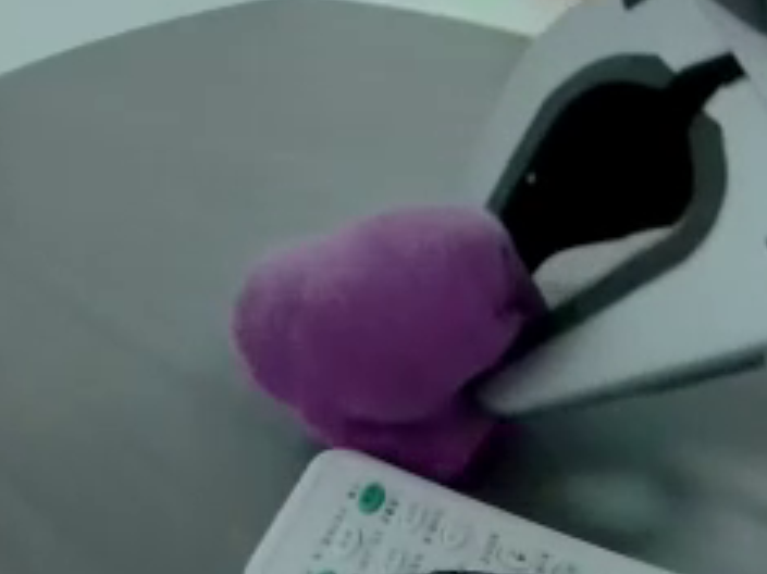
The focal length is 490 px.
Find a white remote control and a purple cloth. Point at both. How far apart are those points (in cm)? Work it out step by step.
White remote control: at (354, 523), depth ≈ 11.2 cm
Purple cloth: at (367, 324), depth ≈ 11.5 cm
Difference in the image plane ≈ 4.8 cm
Depth difference = 11.5 - 11.2 = 0.3 cm
Straight-line distance = √(difference in the image plane² + depth difference²) = √(4.8² + 0.3²) = 4.8 cm
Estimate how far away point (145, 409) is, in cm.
15.5
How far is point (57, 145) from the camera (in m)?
0.289
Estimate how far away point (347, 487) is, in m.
0.116
